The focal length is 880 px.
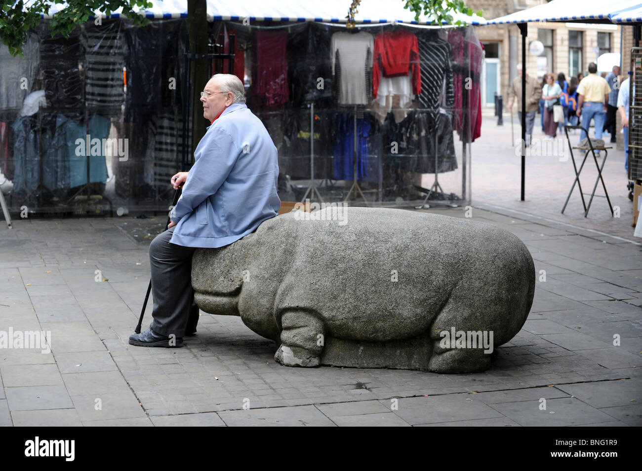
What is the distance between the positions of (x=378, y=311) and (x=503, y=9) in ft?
134

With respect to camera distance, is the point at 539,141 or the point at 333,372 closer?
the point at 333,372

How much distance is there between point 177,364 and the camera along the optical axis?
5652mm

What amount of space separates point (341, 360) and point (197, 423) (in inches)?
52.5

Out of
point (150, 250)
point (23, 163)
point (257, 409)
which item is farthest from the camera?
point (23, 163)

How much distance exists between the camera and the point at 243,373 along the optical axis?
5.48 meters

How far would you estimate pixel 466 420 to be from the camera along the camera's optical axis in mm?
4648

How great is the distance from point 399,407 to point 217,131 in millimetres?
2136

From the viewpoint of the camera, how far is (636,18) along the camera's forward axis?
412 inches

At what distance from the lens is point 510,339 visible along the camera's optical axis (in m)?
5.87

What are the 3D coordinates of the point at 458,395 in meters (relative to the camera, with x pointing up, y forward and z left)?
(-0.92, 5.06, -0.78)

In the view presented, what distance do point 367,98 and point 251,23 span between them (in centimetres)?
196

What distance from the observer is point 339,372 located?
5.51 metres

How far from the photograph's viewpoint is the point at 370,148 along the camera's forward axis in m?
13.0

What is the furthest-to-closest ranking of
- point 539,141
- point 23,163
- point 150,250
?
point 539,141
point 23,163
point 150,250

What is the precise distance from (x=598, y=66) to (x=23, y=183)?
687 inches

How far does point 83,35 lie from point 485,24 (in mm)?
5707

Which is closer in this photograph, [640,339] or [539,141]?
[640,339]

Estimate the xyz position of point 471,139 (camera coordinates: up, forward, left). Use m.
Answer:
(1.45, 13.30, -2.26)

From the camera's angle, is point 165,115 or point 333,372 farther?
point 165,115

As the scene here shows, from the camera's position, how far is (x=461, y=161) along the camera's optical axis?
43.9 ft

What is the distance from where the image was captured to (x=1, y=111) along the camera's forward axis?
11.6m

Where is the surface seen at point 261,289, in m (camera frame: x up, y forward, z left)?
(-0.34, 5.56, 0.37)
